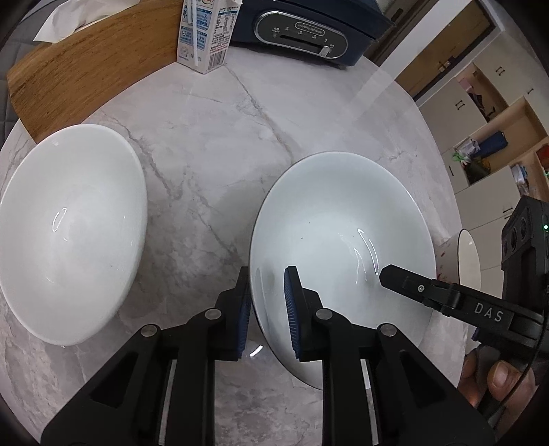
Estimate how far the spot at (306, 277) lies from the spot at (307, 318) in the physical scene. ~7.1 centimeters
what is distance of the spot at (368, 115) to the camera Close to 28.1 centimeters.
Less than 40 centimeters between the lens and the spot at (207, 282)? yes
